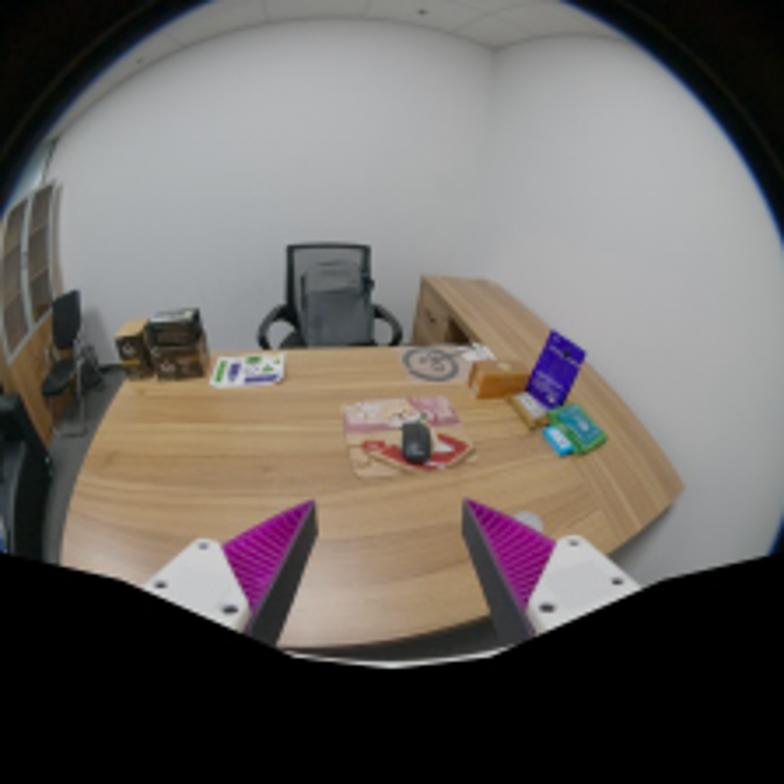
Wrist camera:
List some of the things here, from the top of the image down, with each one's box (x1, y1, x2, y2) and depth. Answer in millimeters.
black office chair: [256, 242, 402, 350], 1329 mm
gray backpack: [301, 259, 374, 346], 1326 mm
brown cardboard box: [150, 332, 210, 382], 622 mm
brown cardboard box: [469, 360, 528, 399], 732 mm
green packet: [550, 402, 606, 455], 667 mm
black computer mouse: [402, 420, 430, 466], 602 mm

